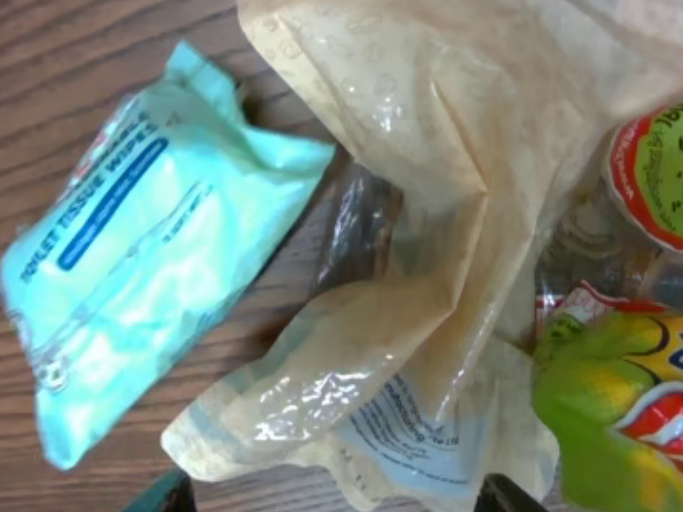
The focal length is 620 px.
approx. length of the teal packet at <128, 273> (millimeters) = 101
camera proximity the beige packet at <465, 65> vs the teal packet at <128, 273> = beige packet
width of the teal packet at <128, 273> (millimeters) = 58
